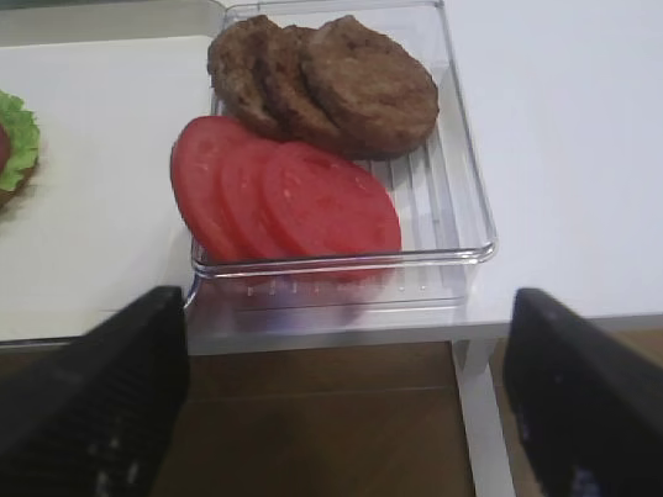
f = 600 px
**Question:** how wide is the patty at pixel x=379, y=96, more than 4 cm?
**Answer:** Yes.

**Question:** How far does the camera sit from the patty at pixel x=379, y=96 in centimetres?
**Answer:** The depth is 32.2 cm.

